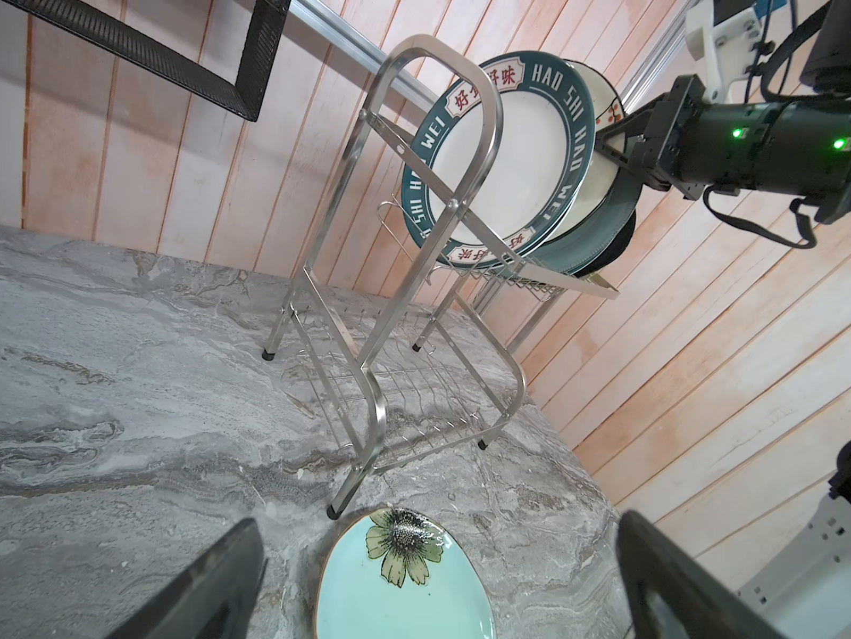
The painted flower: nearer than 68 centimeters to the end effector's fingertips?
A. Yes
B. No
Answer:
A
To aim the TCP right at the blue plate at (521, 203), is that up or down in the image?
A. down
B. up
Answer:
B
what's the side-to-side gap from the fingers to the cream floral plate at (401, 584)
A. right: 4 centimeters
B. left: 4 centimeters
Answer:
B
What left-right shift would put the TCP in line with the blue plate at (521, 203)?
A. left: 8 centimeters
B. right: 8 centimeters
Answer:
B
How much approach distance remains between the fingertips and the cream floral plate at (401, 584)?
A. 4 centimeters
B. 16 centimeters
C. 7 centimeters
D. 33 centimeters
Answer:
B
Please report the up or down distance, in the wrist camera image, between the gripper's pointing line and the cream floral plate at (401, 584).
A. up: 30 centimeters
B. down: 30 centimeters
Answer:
B
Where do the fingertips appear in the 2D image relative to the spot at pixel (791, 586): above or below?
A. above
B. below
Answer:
A
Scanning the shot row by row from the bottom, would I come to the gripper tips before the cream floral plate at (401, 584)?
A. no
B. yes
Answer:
A
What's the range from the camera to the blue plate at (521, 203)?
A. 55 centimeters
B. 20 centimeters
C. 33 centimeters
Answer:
C
